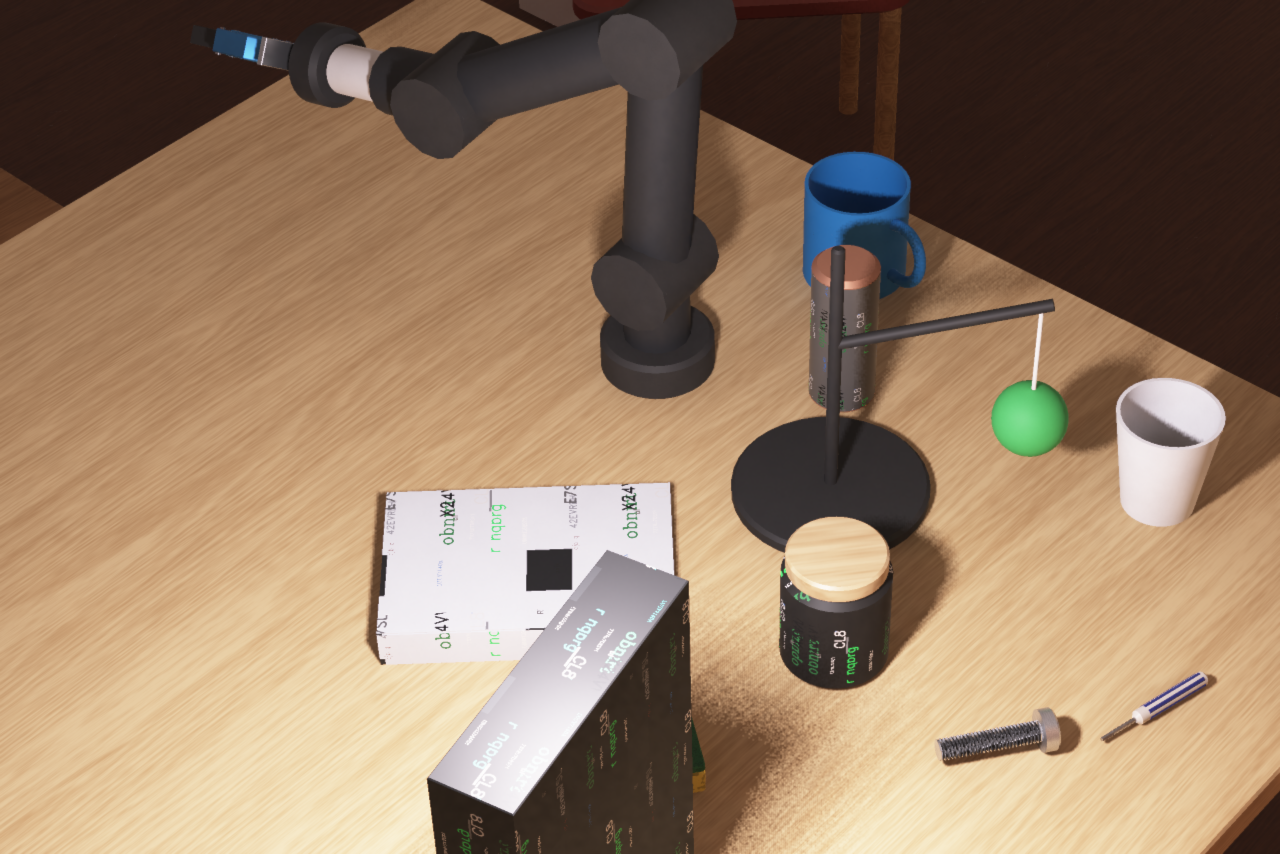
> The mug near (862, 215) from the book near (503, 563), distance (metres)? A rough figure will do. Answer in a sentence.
They're about 0.4 m apart.
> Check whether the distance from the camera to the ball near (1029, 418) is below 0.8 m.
no
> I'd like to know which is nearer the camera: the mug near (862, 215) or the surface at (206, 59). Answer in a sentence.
The mug near (862, 215) is nearer the lens.
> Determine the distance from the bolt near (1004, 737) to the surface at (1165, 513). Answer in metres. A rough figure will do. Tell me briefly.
~0.3 m
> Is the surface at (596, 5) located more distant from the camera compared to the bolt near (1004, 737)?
yes
